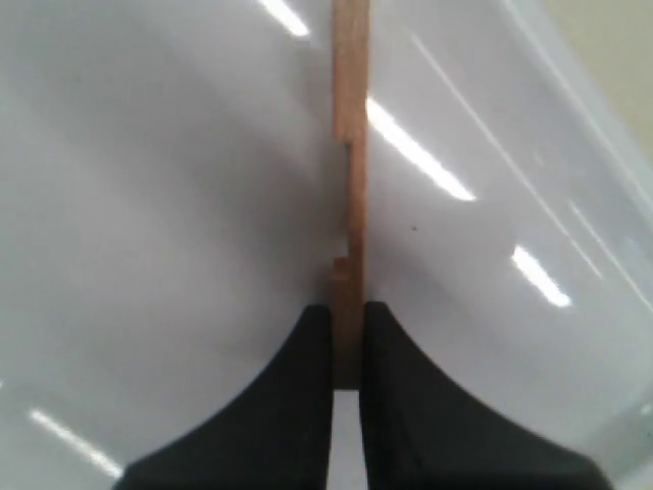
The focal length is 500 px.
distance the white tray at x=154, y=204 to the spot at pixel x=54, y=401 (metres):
0.059
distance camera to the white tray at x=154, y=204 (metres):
0.115
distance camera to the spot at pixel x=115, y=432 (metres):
0.132
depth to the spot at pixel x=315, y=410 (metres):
0.073
